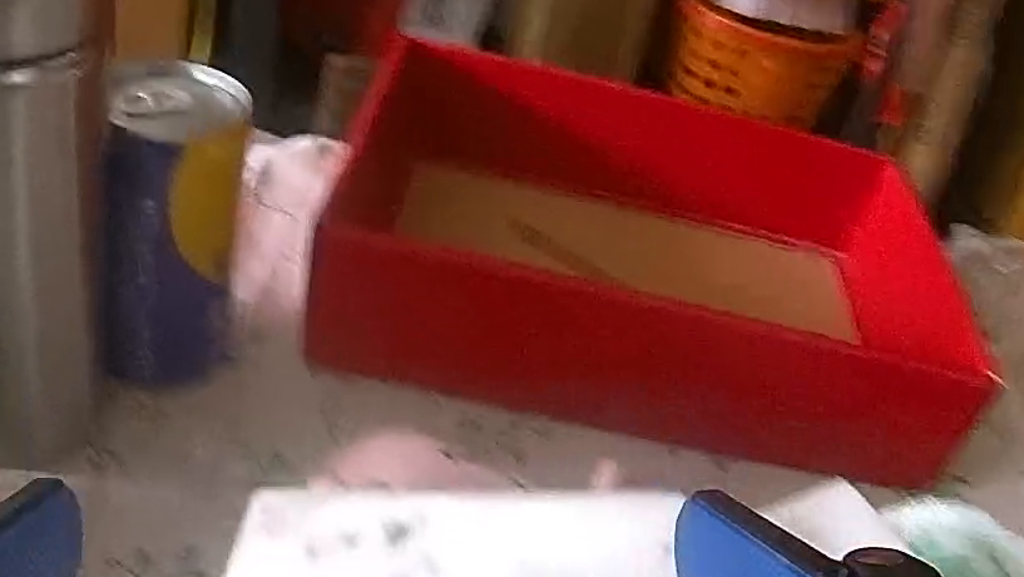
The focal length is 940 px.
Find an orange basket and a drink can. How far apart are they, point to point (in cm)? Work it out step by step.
Orange basket: at (725, 60), depth ≈ 84.3 cm
Drink can: at (174, 117), depth ≈ 29.2 cm
Gap across the image ≈ 42.5 cm
Depth gap = 84.3 − 29.2 = 55.1 cm
Straight-line distance = √(gap across the image² + depth gap²) = √(42.5² + 55.1²) = 69.6 cm
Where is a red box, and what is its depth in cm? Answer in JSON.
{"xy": [815, 231], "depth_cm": 48.7}
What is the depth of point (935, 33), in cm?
66.1
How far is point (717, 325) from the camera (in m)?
0.32
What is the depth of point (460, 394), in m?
0.37
